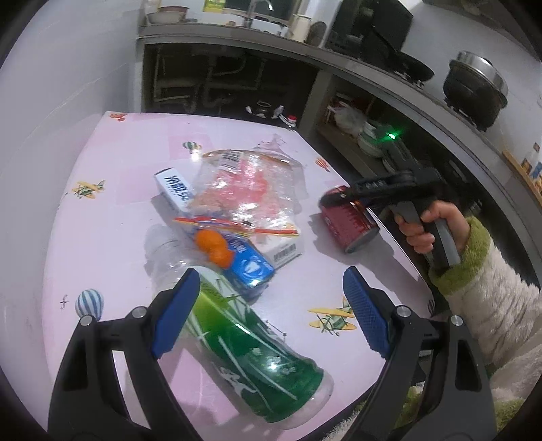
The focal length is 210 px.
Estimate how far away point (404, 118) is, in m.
1.028
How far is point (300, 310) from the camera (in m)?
0.229
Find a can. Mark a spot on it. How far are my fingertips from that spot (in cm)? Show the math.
Where the fingertips would meet: pixel (272, 270), depth ≈ 13.1 cm
Can: pixel (351, 222), depth ≈ 27.9 cm
Ahead = object depth - fingertip depth = 27.9 - 13.1 = 14.8 cm
Right of the fingertips ≈ 10.9 cm
Down from the fingertips ≈ -2.5 cm
Distance = √(ahead² + right² + down²) = √(14.8² + 10.9² + (-2.5)²) = 18.5 cm
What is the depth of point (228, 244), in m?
0.207
